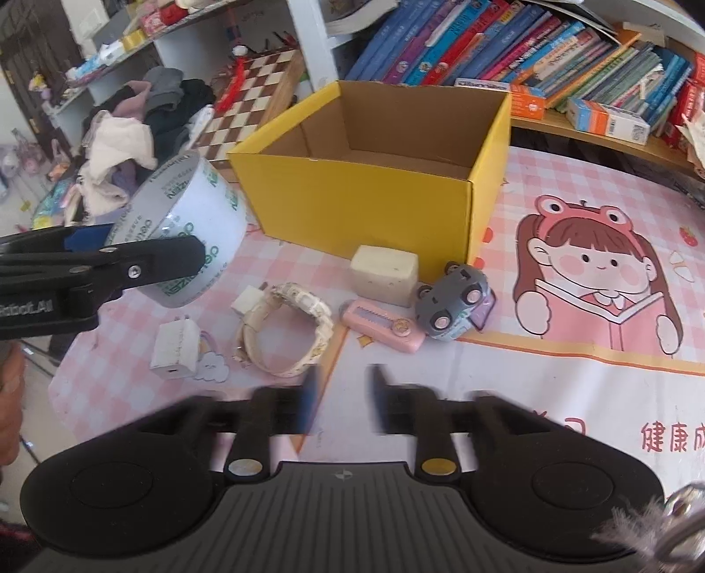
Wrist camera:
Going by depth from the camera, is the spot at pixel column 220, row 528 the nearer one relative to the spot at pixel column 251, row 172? Yes
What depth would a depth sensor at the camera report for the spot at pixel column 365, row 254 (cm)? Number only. 27.8
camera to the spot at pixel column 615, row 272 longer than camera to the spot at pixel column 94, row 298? Yes
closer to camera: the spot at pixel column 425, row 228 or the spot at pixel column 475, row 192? spot at pixel column 475, row 192
